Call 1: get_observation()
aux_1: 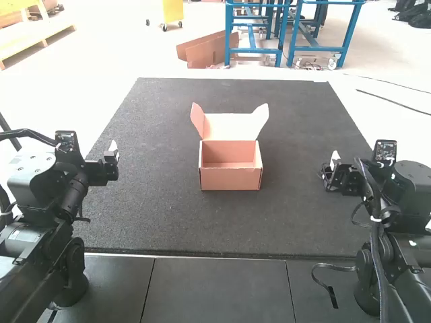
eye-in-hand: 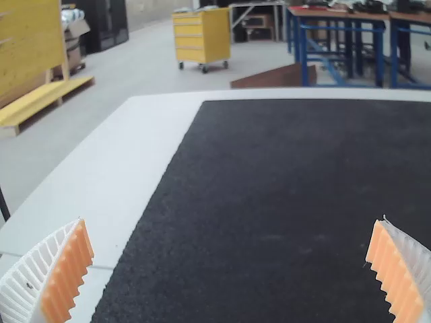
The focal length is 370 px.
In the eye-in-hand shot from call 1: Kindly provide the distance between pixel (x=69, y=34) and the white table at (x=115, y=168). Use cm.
Looks like 600.2 cm.
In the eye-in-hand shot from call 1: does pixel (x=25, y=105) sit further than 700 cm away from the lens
No
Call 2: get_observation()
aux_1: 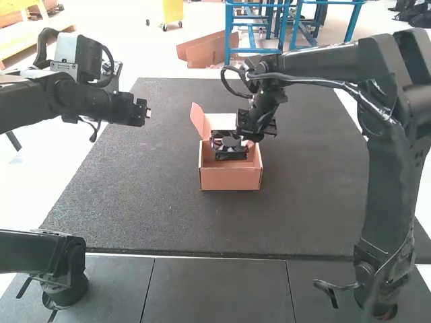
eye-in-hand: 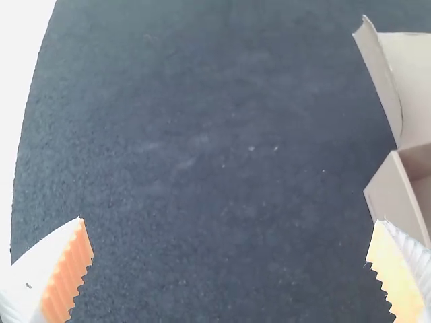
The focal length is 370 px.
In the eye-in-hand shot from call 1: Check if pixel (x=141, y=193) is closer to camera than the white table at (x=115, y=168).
Yes
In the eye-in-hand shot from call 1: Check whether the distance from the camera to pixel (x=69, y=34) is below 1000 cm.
Yes
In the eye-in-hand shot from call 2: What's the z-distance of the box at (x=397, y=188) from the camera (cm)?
Roughly 29.8 cm.
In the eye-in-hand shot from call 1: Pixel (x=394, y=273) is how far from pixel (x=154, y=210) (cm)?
It comes to 43.4 cm.
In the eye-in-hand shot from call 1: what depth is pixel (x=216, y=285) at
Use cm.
Roughly 37.0 cm.
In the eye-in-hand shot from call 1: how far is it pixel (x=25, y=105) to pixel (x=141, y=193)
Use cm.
I'd say 435.0 cm.
